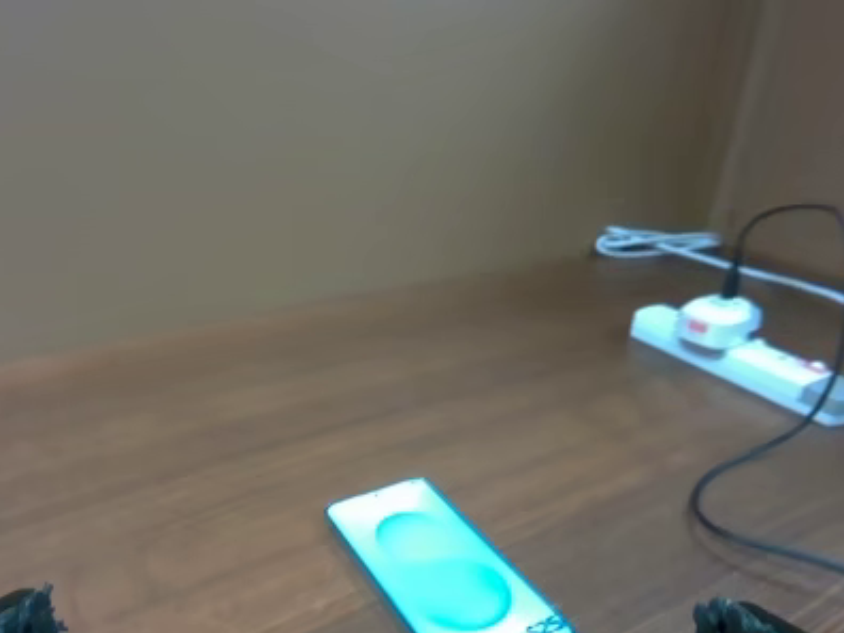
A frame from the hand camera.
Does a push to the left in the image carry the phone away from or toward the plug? away from
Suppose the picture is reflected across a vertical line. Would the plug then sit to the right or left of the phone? left
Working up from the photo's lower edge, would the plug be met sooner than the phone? no
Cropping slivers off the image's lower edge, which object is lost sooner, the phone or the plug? the phone
